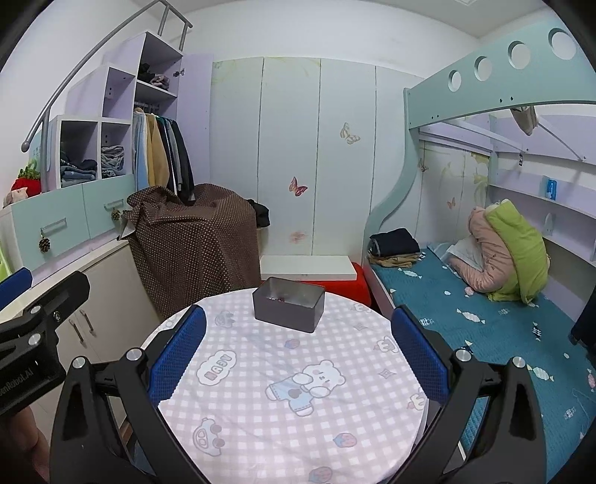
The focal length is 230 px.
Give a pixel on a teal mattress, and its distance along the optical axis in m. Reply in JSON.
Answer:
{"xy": [466, 309], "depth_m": 0.894}

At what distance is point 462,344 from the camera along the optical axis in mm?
685

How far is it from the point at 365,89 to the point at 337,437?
1744 mm

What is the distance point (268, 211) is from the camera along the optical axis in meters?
1.478

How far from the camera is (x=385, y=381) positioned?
12.77 inches

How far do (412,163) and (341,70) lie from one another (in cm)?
83.0

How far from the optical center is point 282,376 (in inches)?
13.79

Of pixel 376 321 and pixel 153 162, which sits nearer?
pixel 376 321

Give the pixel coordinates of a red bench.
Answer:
[335,287]

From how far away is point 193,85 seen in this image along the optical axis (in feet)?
3.939

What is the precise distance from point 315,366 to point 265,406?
0.120 metres

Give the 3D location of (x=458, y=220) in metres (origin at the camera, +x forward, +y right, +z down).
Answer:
(1.545, 1.320, -0.181)

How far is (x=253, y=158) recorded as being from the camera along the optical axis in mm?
1463

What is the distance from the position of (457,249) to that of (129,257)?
73.46 inches

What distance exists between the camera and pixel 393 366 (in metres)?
0.355

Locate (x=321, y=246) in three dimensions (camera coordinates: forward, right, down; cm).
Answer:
(166.4, 17.4, 2.8)

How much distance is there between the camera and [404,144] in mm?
1395

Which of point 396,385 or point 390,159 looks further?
point 390,159

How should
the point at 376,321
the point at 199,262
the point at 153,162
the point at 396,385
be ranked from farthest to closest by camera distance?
the point at 153,162 → the point at 199,262 → the point at 376,321 → the point at 396,385
